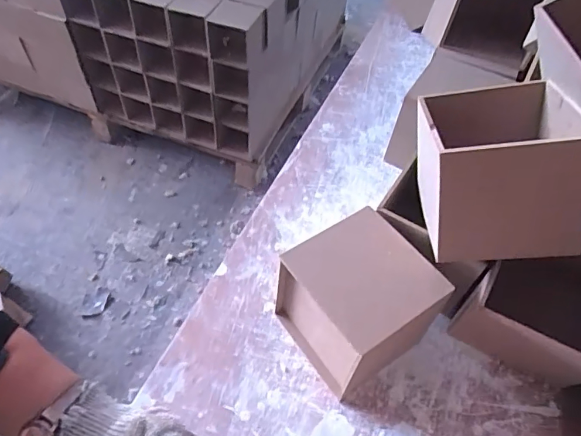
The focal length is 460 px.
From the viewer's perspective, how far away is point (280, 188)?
1.975ft

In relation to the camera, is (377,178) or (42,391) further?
(377,178)

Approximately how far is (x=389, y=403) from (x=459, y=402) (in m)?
0.07

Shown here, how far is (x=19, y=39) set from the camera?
1.43 metres

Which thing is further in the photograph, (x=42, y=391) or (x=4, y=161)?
(x=4, y=161)

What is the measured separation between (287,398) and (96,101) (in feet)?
4.57

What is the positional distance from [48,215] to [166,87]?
1.813ft

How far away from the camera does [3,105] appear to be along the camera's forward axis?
5.652 ft

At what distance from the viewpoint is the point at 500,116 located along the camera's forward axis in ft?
1.42

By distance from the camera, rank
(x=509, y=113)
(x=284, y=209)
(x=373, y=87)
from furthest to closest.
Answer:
(x=373, y=87)
(x=284, y=209)
(x=509, y=113)

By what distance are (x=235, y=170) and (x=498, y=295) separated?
1135mm

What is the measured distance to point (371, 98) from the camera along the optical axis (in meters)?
0.72

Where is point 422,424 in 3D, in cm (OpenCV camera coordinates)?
(12.2, 19.2, 43.6)

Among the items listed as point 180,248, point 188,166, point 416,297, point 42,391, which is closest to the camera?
point 42,391

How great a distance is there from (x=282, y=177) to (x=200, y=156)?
99.7 centimetres

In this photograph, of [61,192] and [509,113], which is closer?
[509,113]

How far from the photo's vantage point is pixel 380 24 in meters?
0.90

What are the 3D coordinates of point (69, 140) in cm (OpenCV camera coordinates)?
(-81.2, -28.5, 164.2)

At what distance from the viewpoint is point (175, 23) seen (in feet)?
3.83

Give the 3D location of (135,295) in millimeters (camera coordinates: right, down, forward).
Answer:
(-435, 216, 1266)

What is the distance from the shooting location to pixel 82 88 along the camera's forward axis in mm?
1500

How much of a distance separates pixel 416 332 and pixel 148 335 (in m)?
0.90

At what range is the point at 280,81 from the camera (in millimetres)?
1432
